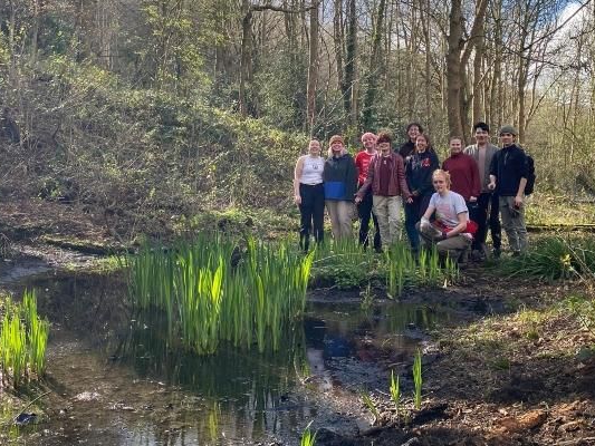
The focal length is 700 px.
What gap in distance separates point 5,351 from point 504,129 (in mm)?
5830

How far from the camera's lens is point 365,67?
2061cm

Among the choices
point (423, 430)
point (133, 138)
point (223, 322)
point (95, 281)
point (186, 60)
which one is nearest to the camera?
point (423, 430)

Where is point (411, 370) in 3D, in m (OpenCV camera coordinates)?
(0.84, 1.09, 5.16)

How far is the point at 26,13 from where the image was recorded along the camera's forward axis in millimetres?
16741

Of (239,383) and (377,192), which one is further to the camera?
(377,192)

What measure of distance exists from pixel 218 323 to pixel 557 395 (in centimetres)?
264

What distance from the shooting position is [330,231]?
10.5 metres

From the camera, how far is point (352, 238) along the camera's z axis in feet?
29.1

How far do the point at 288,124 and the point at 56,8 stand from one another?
718 cm

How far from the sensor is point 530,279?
26.1 feet

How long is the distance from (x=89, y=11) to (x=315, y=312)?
50.1ft

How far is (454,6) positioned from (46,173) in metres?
7.78

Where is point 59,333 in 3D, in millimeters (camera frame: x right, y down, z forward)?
(-2124, 992, 6214)

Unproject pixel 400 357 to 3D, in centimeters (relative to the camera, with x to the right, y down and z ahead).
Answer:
(81, 106, 554)

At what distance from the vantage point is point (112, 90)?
17.4 m

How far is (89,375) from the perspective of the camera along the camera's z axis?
16.6ft

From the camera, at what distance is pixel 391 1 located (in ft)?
59.4

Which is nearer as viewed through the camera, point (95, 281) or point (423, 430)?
point (423, 430)

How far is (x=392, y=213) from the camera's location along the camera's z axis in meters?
8.92

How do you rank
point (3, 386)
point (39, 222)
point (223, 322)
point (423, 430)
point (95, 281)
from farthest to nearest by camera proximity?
point (39, 222) > point (95, 281) > point (223, 322) > point (3, 386) > point (423, 430)

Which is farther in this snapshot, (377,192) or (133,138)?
(133,138)

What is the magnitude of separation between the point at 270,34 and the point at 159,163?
45.9 ft
